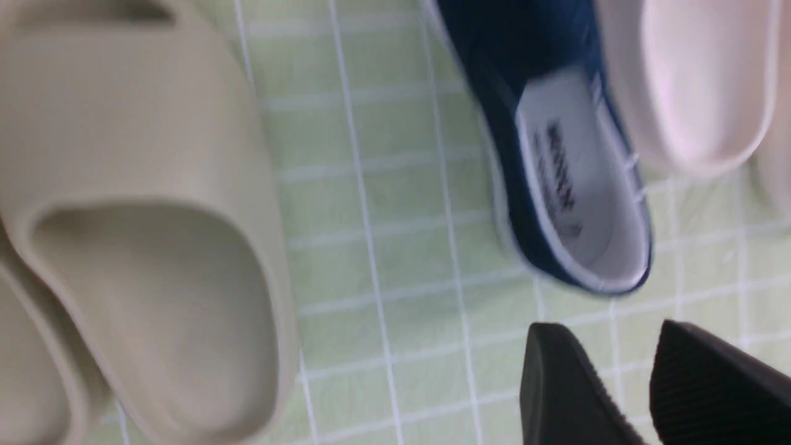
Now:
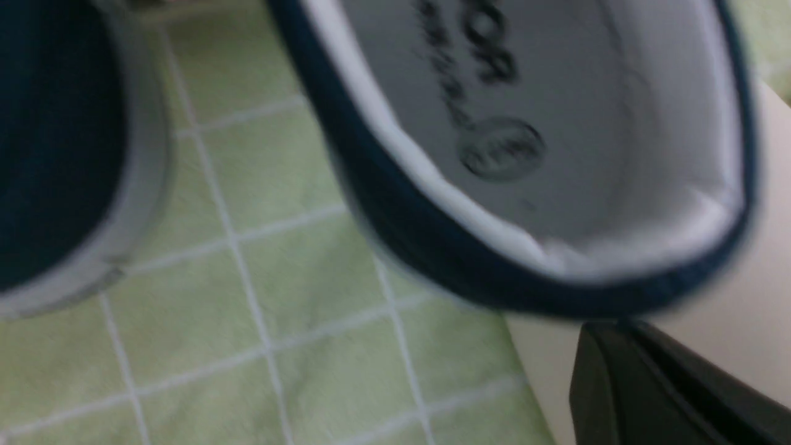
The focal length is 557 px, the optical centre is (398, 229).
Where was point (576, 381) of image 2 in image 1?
on the gripper
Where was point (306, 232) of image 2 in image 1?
out of view
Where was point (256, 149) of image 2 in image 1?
out of view
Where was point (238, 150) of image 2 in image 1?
out of view
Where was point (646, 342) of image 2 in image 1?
on the gripper
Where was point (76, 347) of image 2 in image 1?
out of view
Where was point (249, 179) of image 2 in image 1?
out of view
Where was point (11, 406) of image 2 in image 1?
out of view
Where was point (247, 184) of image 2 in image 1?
out of view
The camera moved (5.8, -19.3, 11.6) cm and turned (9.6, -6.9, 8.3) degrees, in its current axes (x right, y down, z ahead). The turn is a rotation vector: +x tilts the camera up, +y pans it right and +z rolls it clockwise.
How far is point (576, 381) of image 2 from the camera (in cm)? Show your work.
Match in image 1: it moves with the camera, so can't triangulate
Depth: about 11.5 cm
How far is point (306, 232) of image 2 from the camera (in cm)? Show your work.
Match in image 1: out of view, so can't triangulate
Depth: about 20.5 cm
